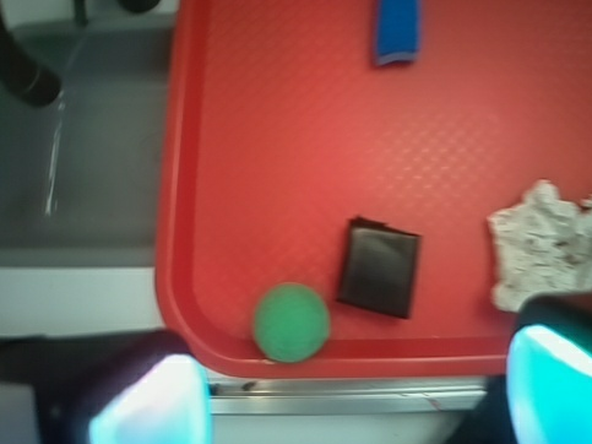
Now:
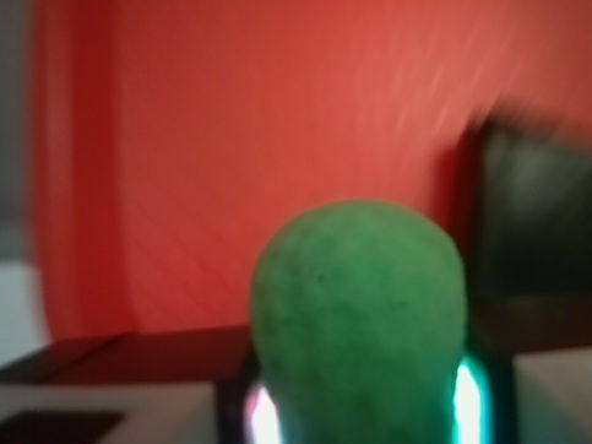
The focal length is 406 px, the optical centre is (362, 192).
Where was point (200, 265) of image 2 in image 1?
[227, 272]
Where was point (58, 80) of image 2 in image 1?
[175, 184]
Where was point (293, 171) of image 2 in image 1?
[273, 232]
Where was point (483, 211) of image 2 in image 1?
[346, 257]
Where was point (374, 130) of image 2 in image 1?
[312, 217]
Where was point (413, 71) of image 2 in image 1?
[333, 191]
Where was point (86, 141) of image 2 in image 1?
[183, 211]
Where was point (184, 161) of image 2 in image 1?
[225, 223]
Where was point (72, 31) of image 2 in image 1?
[182, 162]
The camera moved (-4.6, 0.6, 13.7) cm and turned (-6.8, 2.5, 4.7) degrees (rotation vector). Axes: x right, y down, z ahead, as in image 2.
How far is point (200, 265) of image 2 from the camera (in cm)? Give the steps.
Same point in image 1: (227, 272)
Lens distortion: small
With the camera's turn undone = (227, 272) rotated by (6.8, -2.5, -4.7) degrees = (215, 235)
Shift in y = 235 - 265 = -30 px
Pixels from centre = 235 - 192 = 43 px
Depth = (focal length · move down - pixels from centre · move ahead) / shift = (406 · 0.6 - 43 · 13.7) / (-30) = (243.6 - 589.1) / (-30) = -345.5 / (-30) = 11.5 cm
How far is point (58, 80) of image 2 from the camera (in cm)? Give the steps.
Same point in image 1: (175, 184)
Lens distortion: too large to triangulate
Depth ≈ 10.1 cm
